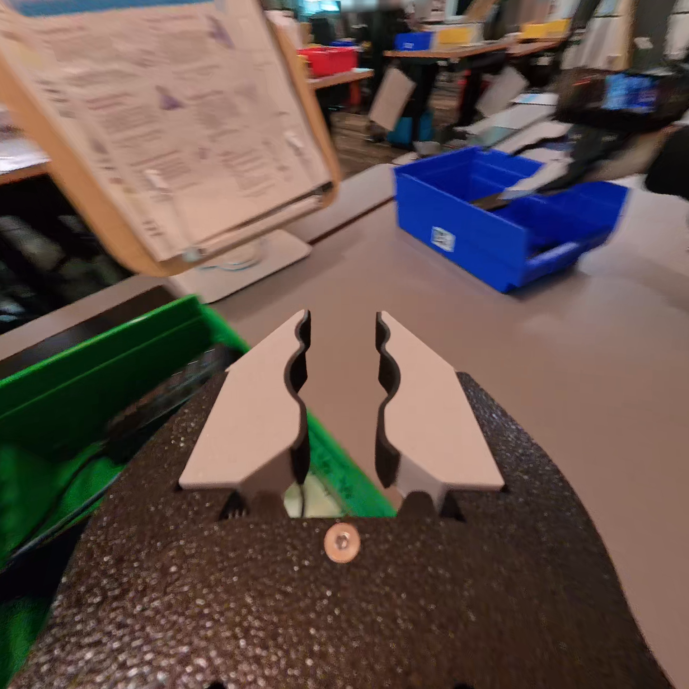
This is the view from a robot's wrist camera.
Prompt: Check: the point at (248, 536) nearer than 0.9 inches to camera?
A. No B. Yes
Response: A

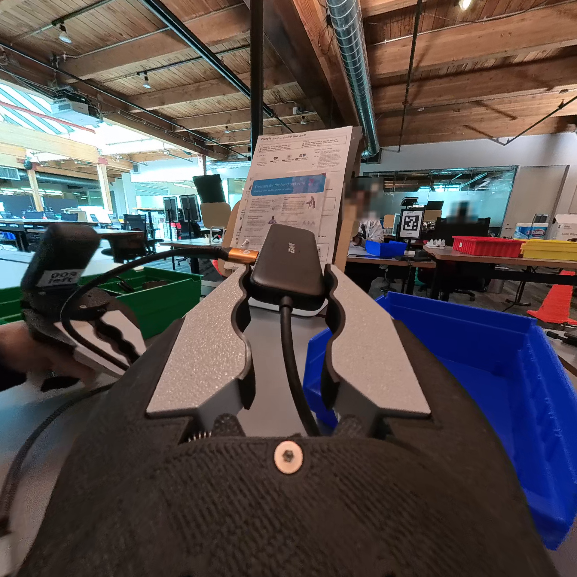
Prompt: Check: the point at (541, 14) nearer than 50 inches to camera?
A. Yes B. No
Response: B

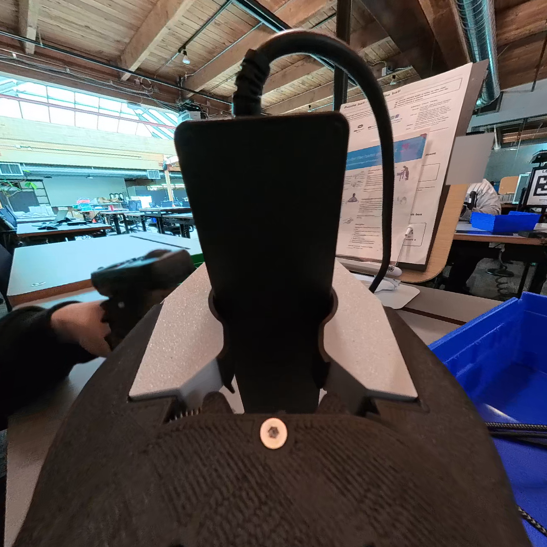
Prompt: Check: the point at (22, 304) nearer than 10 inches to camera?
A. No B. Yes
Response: A

